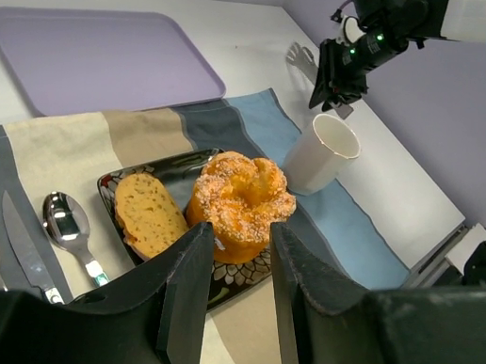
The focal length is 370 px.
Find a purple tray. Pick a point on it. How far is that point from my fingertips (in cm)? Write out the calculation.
Where the fingertips would meet: pixel (239, 228), depth ≈ 14.9 cm
Purple tray: pixel (74, 60), depth ≈ 52.5 cm
Forward = object depth - fingertip depth = 52.5 - 14.9 = 37.6 cm
Right of the fingertips ≈ -25.1 cm
Down from the fingertips ≈ -19.9 cm
Distance = sqrt(forward^2 + right^2 + down^2) = sqrt(37.6^2 + (-25.1)^2 + (-19.9)^2) = 49.4 cm
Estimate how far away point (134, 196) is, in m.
0.396
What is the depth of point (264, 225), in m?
0.390
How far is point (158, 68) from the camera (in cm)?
59.7
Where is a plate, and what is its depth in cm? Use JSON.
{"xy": [177, 172], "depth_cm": 47.4}
